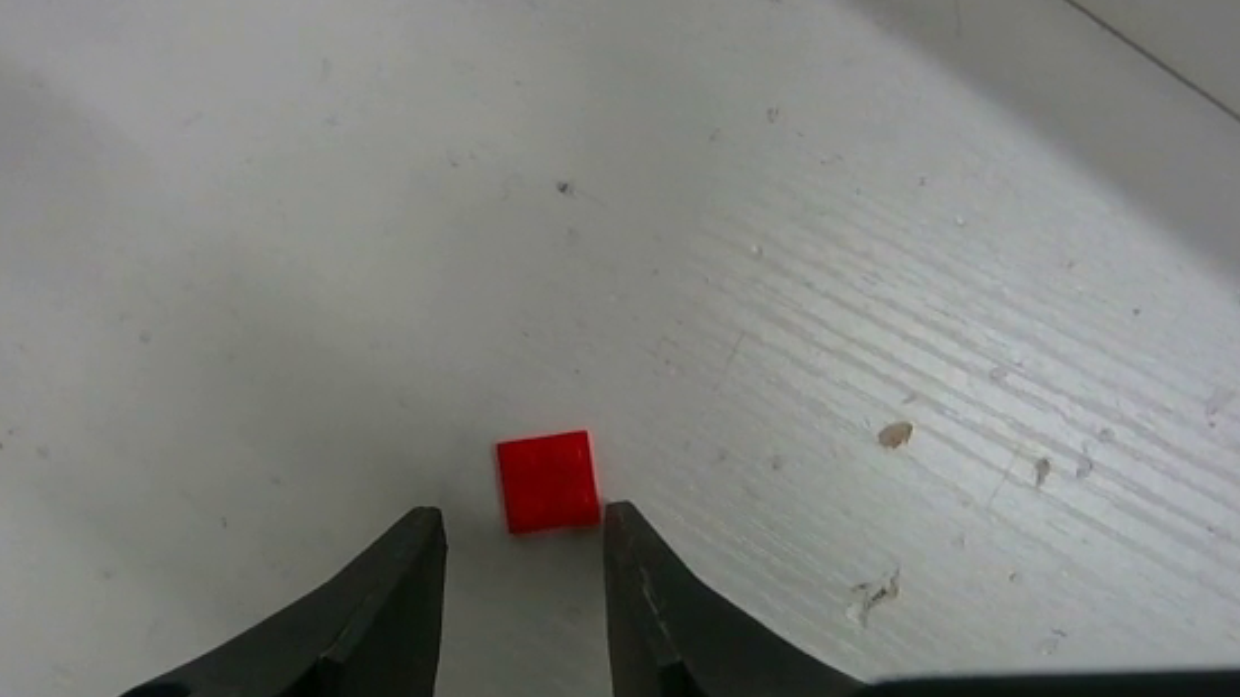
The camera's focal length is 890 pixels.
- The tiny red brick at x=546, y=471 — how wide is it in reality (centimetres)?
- 1.5 cm.
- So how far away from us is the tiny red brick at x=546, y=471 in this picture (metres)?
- 0.153 m.
